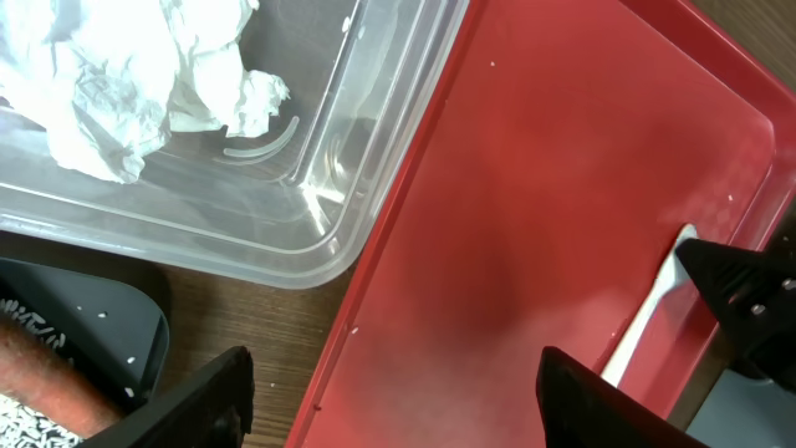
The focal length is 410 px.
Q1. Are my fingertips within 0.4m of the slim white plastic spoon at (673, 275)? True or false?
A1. True.

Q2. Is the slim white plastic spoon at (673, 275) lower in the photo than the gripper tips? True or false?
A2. False.

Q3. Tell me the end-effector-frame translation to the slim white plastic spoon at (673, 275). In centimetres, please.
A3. Right: 21.1cm, down: 9.8cm and forward: 18.8cm.

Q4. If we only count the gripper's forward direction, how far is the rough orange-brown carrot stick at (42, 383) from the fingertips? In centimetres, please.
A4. 5.9cm.

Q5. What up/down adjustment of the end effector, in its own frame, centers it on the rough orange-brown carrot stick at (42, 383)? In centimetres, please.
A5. Down: 7.1cm.

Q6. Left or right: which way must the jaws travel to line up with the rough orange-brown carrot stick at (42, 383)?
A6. Left.

